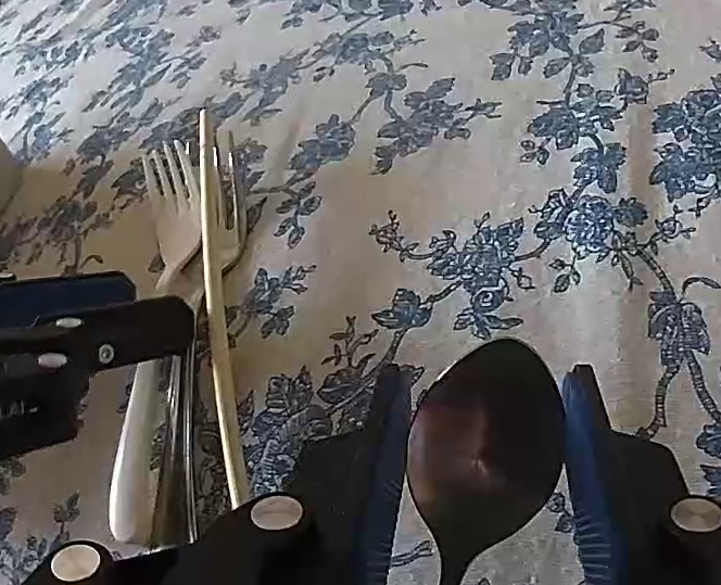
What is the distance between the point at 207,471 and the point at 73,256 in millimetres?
131

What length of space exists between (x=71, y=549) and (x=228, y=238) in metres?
0.174

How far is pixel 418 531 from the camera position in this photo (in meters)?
0.164

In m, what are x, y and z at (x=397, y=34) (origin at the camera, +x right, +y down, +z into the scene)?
(0.015, -0.121, 0.299)

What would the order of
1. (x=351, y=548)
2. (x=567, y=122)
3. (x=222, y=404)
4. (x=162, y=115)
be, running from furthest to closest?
(x=162, y=115) → (x=567, y=122) → (x=222, y=404) → (x=351, y=548)

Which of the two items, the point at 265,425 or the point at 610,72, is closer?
the point at 265,425

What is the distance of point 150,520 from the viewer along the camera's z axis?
0.184 meters

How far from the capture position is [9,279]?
7.91 inches

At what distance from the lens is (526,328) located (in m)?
0.188

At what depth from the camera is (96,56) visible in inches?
15.42

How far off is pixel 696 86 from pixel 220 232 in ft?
0.617

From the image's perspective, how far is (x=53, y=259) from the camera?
0.910 feet

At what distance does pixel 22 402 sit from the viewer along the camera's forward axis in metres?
0.127

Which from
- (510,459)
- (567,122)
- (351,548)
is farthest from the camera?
(567,122)

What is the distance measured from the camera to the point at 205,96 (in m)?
0.316

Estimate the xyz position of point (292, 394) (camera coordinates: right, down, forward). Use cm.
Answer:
(-2.1, 3.1, 20.0)

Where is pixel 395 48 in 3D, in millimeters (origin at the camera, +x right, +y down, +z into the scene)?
(14, -112, 293)

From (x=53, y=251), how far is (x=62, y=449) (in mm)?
103

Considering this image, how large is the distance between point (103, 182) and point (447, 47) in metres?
0.172

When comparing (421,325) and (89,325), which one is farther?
(421,325)

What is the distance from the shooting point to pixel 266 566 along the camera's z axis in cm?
7.6

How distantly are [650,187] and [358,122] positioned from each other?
0.397 ft

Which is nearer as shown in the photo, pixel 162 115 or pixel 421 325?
pixel 421 325
